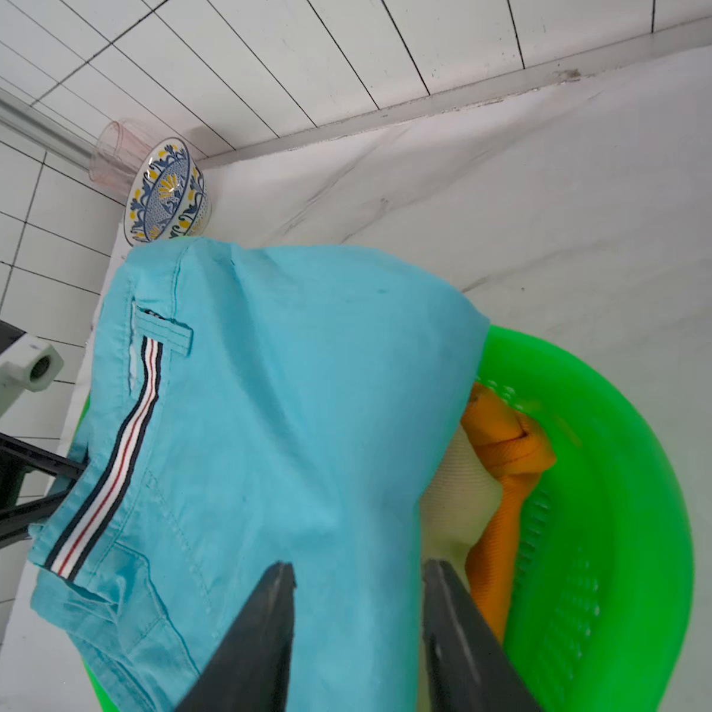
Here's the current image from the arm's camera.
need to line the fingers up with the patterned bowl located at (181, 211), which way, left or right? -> left
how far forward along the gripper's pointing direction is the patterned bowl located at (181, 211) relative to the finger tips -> 374 mm
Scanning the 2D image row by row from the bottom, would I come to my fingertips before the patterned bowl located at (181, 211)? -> yes
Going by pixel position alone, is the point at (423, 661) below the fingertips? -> yes
